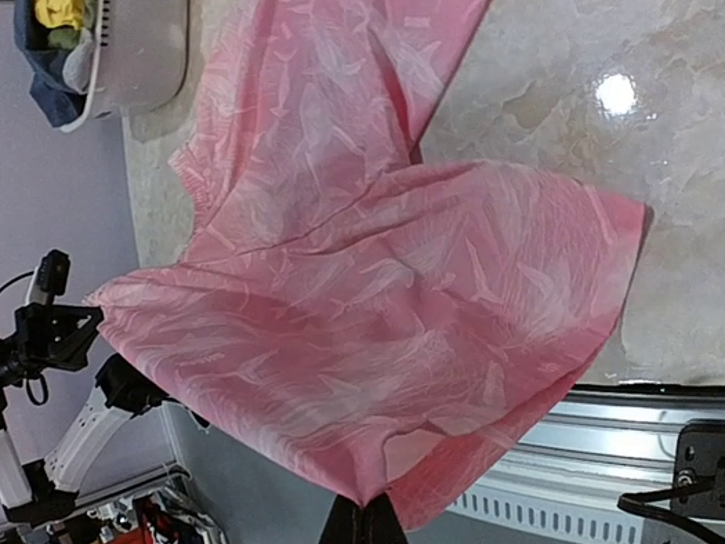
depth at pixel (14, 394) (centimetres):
68.0
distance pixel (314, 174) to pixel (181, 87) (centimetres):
33.7
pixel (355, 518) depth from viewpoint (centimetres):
7.9
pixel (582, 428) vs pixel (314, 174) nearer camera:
pixel (582, 428)
